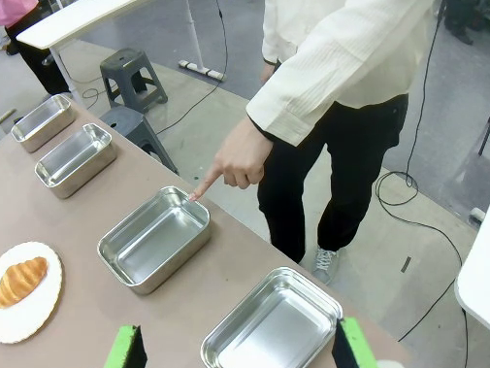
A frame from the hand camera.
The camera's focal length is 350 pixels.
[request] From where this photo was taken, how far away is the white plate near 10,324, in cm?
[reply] 57.7 cm.
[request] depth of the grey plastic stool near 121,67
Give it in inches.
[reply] 77.6 in.
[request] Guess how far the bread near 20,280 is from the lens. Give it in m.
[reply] 0.593 m.
